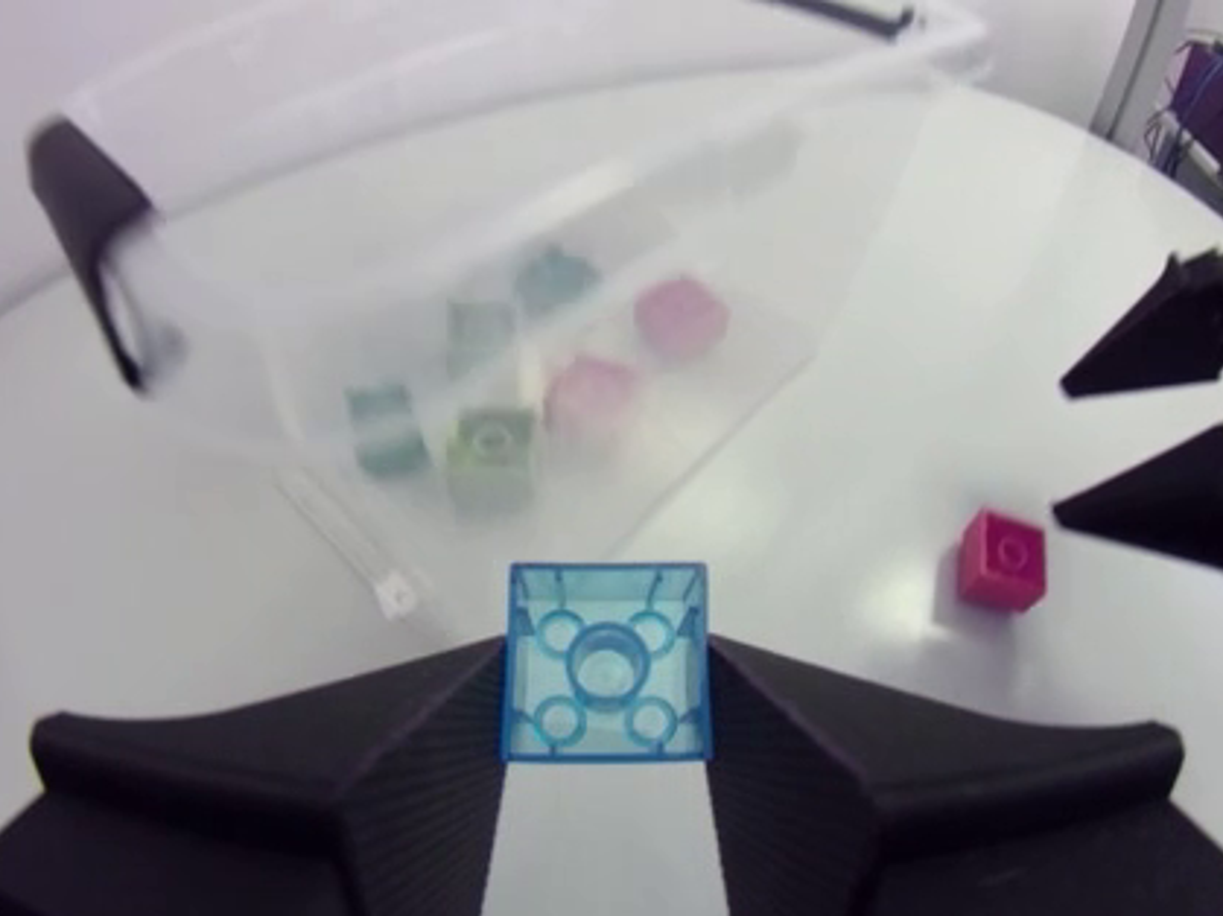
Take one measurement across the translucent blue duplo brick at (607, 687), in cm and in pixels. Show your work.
Real span ≈ 3.2 cm
Opposite edges: (607, 564), (607, 762)
Apparent span = 762 − 564 = 198 px
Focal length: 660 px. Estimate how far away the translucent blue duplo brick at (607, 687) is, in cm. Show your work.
Depth = focal length × real span / apparent span = 660 × 3.2 / 198 = 10.7 cm
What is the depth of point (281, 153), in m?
0.19
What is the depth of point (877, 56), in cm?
11.9
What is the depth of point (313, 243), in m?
0.22
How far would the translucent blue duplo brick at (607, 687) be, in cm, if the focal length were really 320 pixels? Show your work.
Depth = focal length × real span / apparent span = 320 × 3.2 / 198 = 5.2 cm
